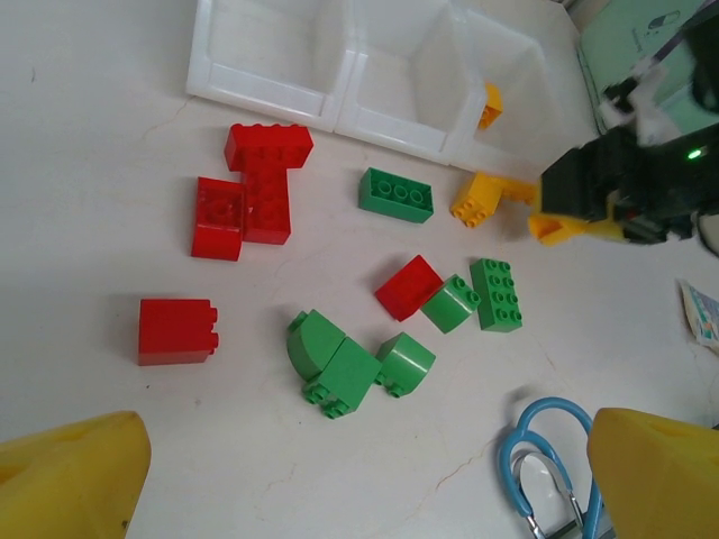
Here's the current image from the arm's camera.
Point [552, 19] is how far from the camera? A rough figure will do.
75 cm
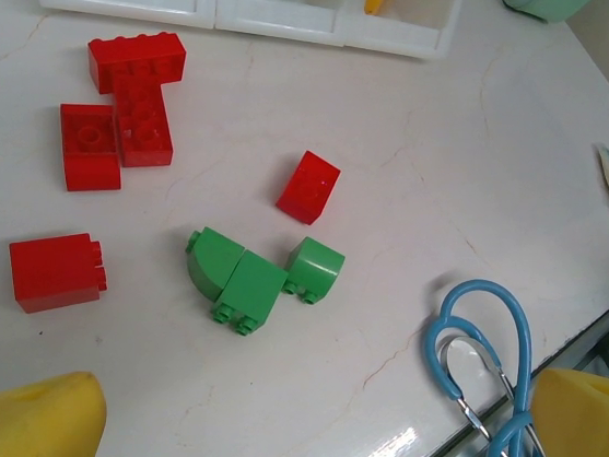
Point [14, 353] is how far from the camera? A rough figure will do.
23 cm
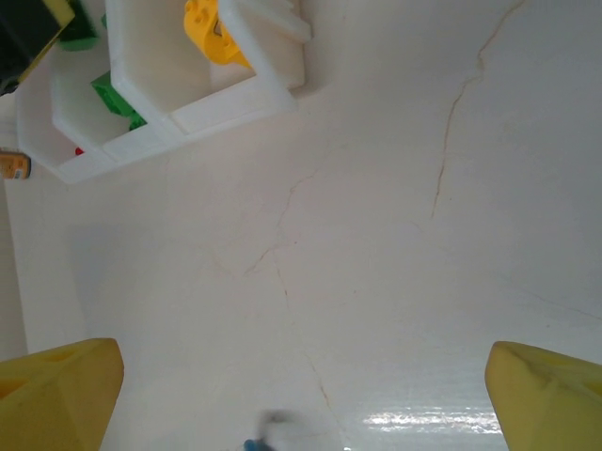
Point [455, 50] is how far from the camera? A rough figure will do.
20 cm
